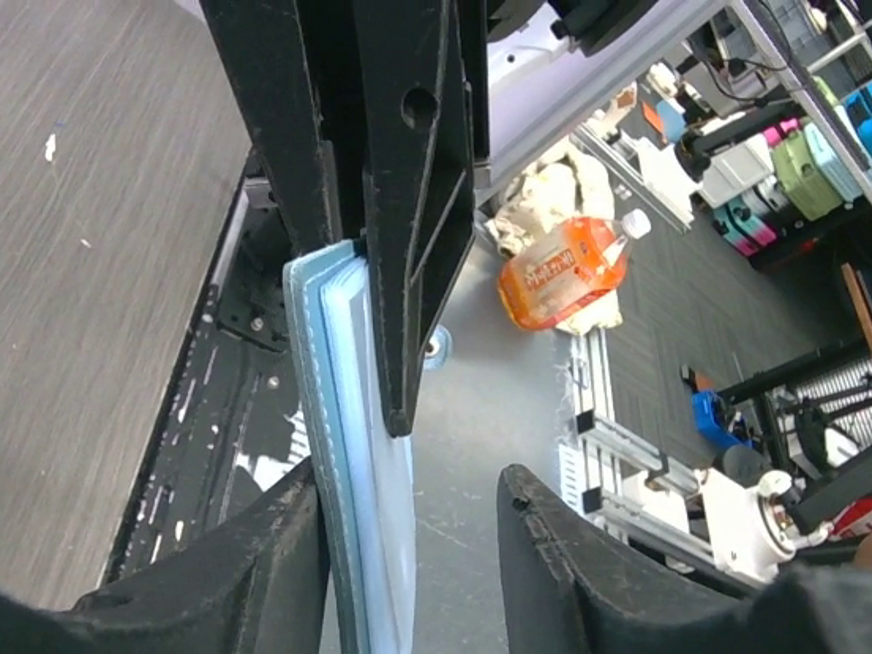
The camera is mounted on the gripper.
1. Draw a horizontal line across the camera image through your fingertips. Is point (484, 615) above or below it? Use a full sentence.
In the camera image, point (484, 615) is below the fingertips.
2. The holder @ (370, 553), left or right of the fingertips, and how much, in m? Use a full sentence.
Measured sideways from the fingers, the position of the holder @ (370, 553) is 0.008 metres to the left.
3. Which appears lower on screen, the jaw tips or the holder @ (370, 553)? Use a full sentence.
In the shot, the holder @ (370, 553) appears lower than the jaw tips.
